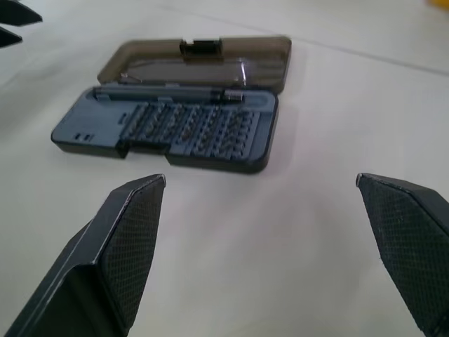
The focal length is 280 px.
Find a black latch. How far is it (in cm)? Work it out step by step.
Pixel: (209, 48)
Endpoints: (179, 49), (221, 49)
Apparent size = 221 - 179 = 42 px
True size: about 4.8 cm
Distance = focal length * true size / apparent size = 280 * 4.8 / 42 = 32.0 cm
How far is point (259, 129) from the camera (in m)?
0.22
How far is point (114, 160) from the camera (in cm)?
24.0
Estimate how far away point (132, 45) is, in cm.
33.3
